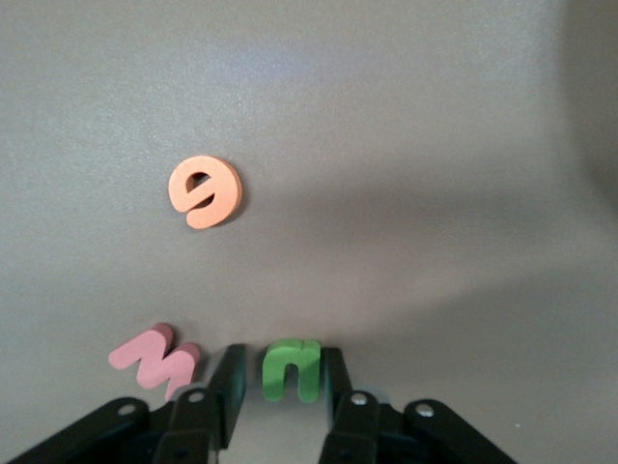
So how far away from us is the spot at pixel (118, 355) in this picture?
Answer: about 0.149 m
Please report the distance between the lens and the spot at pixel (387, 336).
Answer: about 0.153 m
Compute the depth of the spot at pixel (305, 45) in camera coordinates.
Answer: about 0.135 m
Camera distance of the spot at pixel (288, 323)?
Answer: about 0.153 m
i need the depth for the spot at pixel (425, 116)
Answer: about 0.138 m
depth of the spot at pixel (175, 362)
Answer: about 0.150 m
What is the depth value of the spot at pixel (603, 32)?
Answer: about 0.131 m
